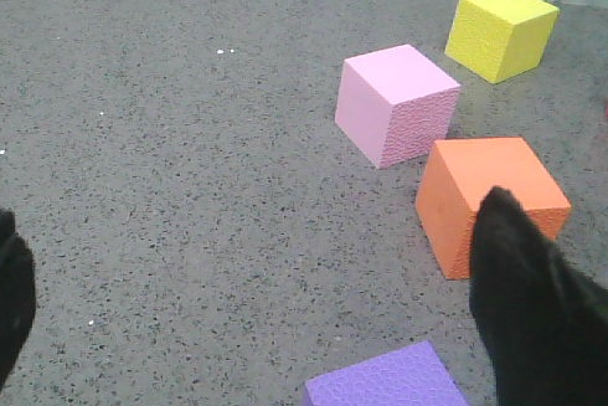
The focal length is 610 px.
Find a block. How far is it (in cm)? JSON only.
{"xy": [500, 31], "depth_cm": 52.1}
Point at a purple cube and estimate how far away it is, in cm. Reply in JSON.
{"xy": [396, 404], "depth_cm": 24.7}
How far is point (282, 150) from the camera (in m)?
0.46
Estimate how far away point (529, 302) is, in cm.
8.5
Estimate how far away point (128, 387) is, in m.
0.31
